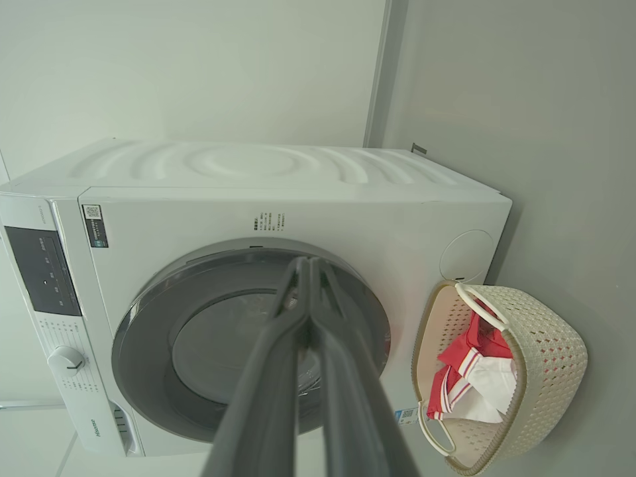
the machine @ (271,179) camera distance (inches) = 17.8
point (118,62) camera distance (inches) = 27.9
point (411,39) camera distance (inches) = 32.0
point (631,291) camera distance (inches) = 14.6
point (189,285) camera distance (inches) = 15.1
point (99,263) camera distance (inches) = 14.6
